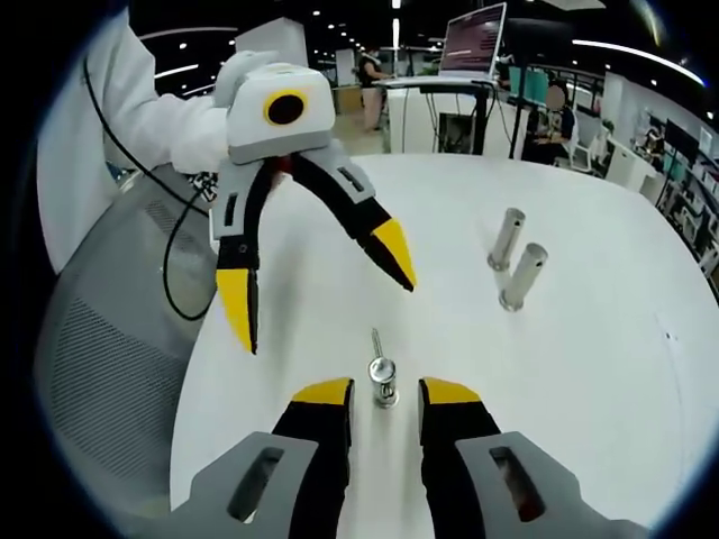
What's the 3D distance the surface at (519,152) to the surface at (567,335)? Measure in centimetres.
217.4 centimetres

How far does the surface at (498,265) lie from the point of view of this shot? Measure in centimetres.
22.5 centimetres

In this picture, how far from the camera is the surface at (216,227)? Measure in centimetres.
12.1 centimetres

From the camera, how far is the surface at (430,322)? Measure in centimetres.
19.4 centimetres

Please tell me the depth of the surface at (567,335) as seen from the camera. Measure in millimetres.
164 millimetres

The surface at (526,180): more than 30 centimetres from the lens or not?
Yes

